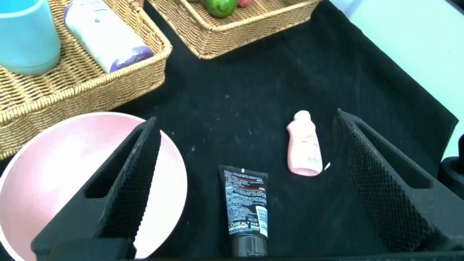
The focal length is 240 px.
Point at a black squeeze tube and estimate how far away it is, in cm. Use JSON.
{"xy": [243, 182], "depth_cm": 31.7}
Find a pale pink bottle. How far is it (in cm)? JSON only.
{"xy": [305, 159], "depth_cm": 35.3}
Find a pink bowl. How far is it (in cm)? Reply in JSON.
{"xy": [59, 159], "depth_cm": 23.3}
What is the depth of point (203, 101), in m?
0.371
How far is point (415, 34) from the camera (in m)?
0.628
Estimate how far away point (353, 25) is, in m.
0.696
